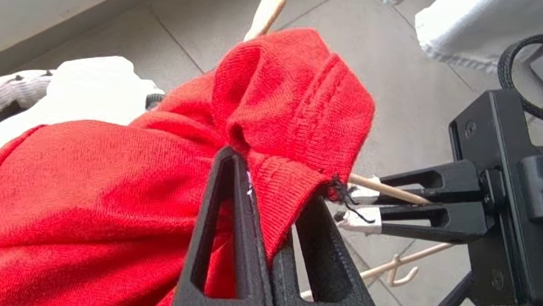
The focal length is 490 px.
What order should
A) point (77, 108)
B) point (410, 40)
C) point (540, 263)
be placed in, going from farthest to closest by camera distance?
point (410, 40) > point (77, 108) > point (540, 263)

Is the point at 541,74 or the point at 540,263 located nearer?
the point at 540,263

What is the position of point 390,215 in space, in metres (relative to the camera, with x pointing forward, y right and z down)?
(0.261, 0.061, 0.033)

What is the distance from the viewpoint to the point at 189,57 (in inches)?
45.30

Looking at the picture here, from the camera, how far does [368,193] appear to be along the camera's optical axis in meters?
0.258

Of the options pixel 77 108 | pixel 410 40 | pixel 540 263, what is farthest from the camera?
pixel 410 40

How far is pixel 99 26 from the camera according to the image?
1.100 metres

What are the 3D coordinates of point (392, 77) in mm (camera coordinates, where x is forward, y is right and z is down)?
(1333, 313, -198)

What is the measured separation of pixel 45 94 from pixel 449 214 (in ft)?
1.983

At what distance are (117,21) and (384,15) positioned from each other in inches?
29.45

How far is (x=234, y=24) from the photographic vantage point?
1234 mm

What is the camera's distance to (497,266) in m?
0.255

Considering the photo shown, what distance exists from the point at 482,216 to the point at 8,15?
35.21 inches

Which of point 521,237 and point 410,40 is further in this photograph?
point 410,40

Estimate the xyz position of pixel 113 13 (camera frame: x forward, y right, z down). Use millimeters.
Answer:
(1110, -373, -328)

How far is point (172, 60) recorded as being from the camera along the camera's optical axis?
1.131 m

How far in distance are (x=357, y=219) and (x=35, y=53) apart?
970 mm

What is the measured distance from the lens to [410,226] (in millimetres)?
263

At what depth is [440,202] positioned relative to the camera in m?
0.265

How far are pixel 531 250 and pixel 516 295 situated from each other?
0.91 inches

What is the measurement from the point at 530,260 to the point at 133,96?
0.537m

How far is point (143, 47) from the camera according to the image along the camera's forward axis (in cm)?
111.9
